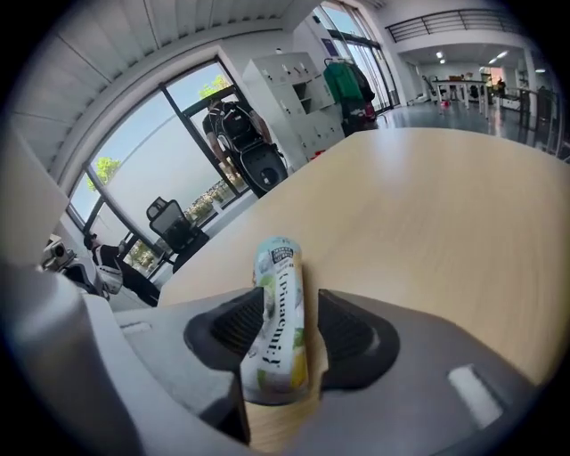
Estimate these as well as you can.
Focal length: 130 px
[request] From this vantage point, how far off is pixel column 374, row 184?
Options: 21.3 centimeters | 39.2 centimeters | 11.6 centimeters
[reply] 21.3 centimeters
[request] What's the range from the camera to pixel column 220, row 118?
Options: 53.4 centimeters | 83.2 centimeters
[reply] 83.2 centimeters
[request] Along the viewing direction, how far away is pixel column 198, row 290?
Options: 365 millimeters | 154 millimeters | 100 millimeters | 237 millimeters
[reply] 237 millimeters
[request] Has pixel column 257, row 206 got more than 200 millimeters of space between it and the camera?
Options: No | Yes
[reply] Yes
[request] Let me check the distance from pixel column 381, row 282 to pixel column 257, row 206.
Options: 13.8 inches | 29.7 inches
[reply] 13.8 inches
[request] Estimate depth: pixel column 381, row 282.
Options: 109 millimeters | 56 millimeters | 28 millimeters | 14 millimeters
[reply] 109 millimeters
